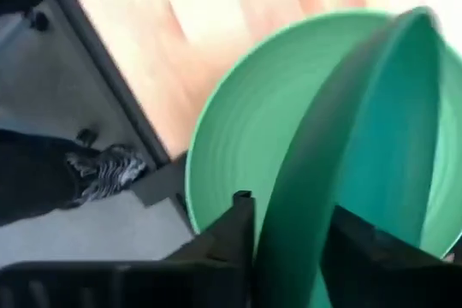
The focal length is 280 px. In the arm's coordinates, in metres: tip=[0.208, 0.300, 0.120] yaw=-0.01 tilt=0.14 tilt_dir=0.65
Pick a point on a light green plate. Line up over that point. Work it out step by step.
Light green plate: pixel (236, 128)
Where the gripper would land: (287, 202)
Error right in the image ≈ -0.017 m
Error up in the image ≈ 0.008 m
Image right, in the arm's axes = (cos(yaw), sin(yaw)) = (cos(-0.01), sin(-0.01)) = (1.000, -0.010)
Image up, in the arm's axes = (-sin(yaw), cos(yaw)) = (0.010, 1.000)
Move = error right * image right + error up * image up = -0.017 * (1.000, -0.010) + 0.008 * (0.010, 1.000) = (-0.017, 0.008) m
New position = tip + move = (0.208, 0.300) + (-0.017, 0.008) = (0.191, 0.308) m
Distance to move = sqrt((-0.017)^2 + 0.008^2) = 0.019 m
Lined up before the move (within 0.02 m)? 0.019 < 0.02, so yes
